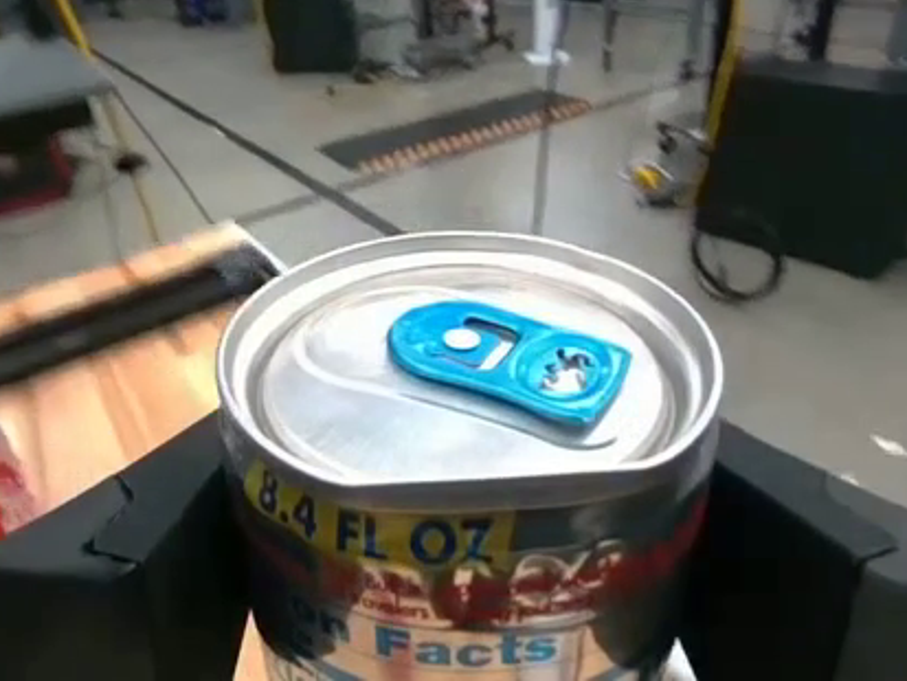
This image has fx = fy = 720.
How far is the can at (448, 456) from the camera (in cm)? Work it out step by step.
Real span: about 4.8 cm
Edge pixels: (227, 456), (712, 456)
Span in pixels = 712 - 227 = 485 px
Distance = focal length * real span / span in pixels = 720 * 4.8 / 485 = 7.1 cm
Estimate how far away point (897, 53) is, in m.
2.266
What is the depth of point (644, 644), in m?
0.072
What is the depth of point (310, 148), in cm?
370.9
